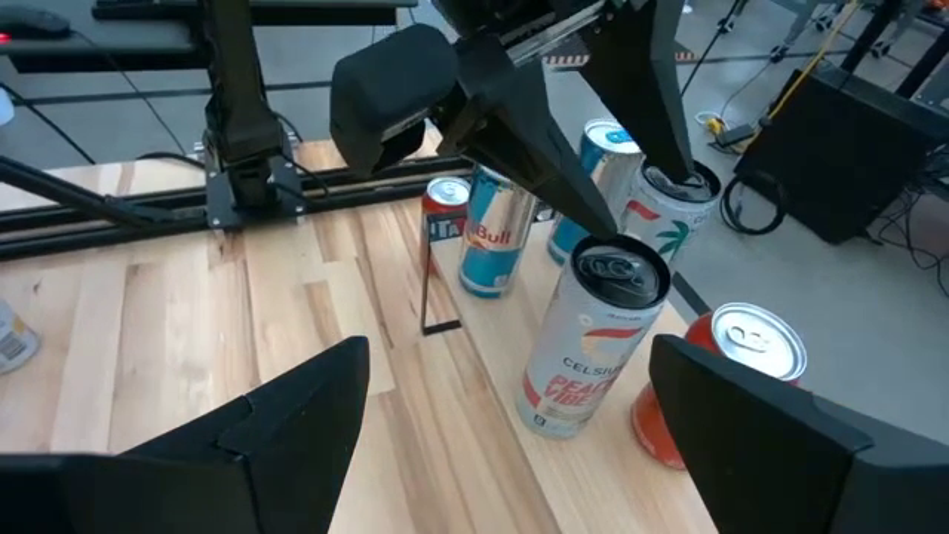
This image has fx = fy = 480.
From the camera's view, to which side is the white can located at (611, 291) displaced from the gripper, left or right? right
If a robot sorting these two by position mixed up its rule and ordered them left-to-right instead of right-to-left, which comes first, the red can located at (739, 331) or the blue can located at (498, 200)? the blue can
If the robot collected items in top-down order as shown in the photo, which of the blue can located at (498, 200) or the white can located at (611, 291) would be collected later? the white can
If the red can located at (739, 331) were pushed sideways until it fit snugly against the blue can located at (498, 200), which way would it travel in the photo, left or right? left
